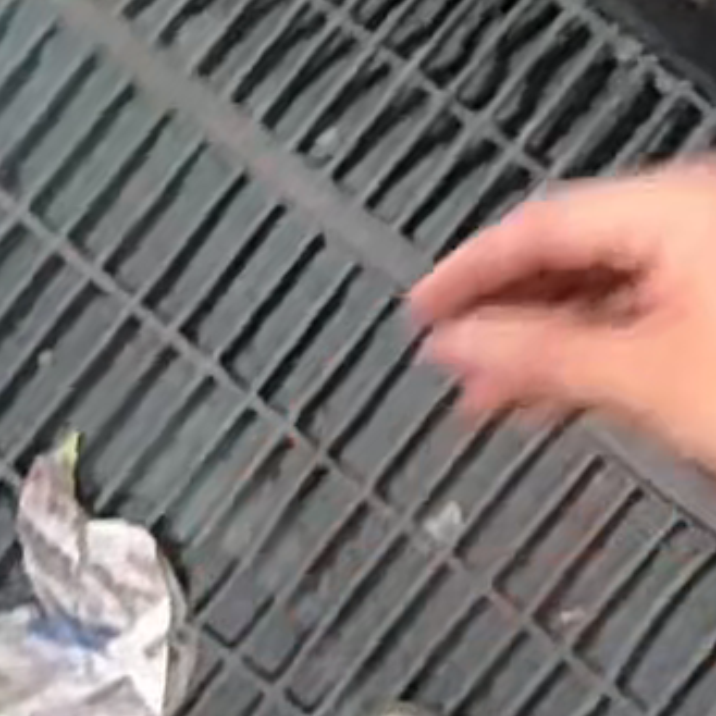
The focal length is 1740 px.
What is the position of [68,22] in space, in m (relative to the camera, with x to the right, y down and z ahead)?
(-0.264, -0.305, 1.577)

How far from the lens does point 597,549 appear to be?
4.946ft

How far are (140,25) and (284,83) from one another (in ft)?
0.463

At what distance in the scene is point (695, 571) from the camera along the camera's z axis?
1493 mm

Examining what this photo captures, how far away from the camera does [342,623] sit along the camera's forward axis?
152.9cm

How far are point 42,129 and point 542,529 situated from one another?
57.3cm

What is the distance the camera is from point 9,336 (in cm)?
155.2

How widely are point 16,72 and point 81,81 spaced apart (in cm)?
6.0

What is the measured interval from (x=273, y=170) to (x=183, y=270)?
0.394ft

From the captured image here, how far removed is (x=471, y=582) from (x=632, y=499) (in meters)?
0.157

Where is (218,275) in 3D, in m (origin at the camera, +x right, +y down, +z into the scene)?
(-0.124, -0.074, 1.544)

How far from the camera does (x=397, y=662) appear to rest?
152.2cm

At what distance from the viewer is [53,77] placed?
1.571 meters

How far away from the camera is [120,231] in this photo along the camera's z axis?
61.54 inches

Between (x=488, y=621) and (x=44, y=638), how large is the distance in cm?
38.5

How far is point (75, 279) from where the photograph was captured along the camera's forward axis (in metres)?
1.555

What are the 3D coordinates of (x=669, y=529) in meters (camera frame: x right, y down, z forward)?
(0.266, 0.147, 1.500)

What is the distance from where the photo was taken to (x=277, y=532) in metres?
1.534
